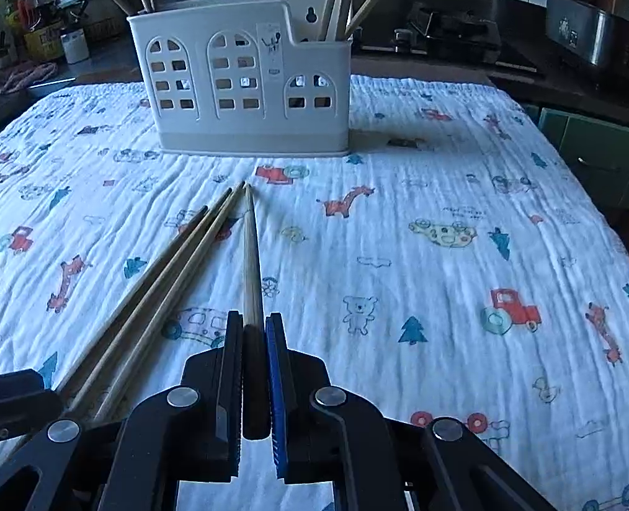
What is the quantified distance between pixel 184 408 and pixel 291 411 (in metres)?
0.02

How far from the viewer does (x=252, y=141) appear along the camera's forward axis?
33.7 cm

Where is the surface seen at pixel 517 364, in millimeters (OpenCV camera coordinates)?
(119, 63, 193)

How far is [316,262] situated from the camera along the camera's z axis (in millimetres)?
248

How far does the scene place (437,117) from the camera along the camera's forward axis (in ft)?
1.37

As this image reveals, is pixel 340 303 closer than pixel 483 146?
Yes

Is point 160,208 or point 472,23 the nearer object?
point 160,208

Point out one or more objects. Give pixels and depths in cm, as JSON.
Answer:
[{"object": "stove", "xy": [455, 35], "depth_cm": 76.1}, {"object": "white holder", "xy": [243, 79], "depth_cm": 29.5}]

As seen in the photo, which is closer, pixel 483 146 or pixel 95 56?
pixel 483 146

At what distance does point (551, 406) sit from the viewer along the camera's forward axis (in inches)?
6.78

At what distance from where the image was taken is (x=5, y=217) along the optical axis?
0.28 meters

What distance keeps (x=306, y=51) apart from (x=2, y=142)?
0.48m

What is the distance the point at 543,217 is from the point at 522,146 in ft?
0.46

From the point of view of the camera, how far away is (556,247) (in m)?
0.26

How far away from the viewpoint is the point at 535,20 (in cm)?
90.8

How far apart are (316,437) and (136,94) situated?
560 mm

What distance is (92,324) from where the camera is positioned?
20.6 centimetres

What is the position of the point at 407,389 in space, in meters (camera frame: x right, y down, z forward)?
(0.050, 0.069, 0.186)
